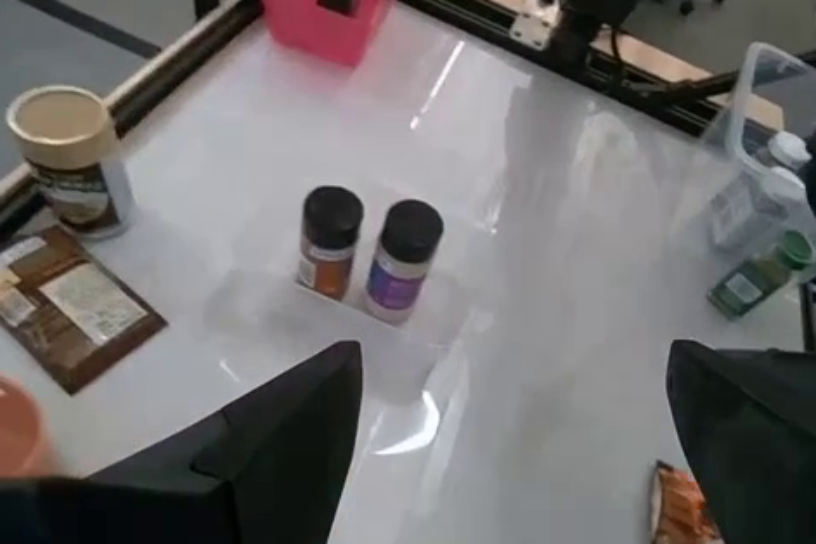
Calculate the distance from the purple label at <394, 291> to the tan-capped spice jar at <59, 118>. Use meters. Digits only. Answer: 0.265
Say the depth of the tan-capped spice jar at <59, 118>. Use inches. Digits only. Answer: 15.2
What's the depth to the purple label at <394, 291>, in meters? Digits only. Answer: 0.452
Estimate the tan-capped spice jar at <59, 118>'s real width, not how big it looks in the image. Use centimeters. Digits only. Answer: 6.1
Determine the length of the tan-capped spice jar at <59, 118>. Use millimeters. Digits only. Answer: 117
